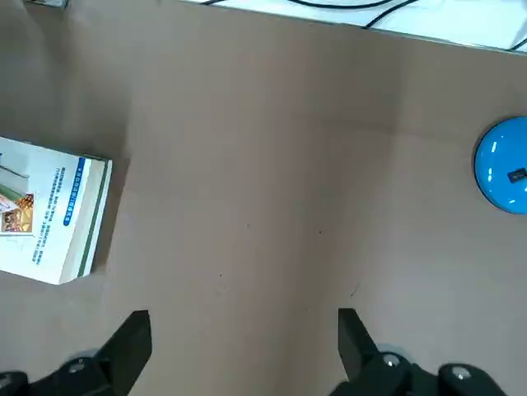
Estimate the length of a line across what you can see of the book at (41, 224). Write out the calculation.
Physical size ≈ 16.6 cm
Edge pixels: (30, 277), (57, 151)
Size in pixels = √((57 - 30)² + (277 - 151)²) = 129 px
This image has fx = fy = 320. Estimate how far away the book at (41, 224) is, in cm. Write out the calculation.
Distance = focal length · physical size / size in pixels = 320 · 16.6 / 129 = 41.2 cm
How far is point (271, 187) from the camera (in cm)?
45.6
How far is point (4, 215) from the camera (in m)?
0.410
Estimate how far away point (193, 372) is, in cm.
45.3
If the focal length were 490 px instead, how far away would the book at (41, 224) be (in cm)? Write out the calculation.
Distance = focal length · physical size / size in pixels = 490 · 16.6 / 129 = 63.1 cm
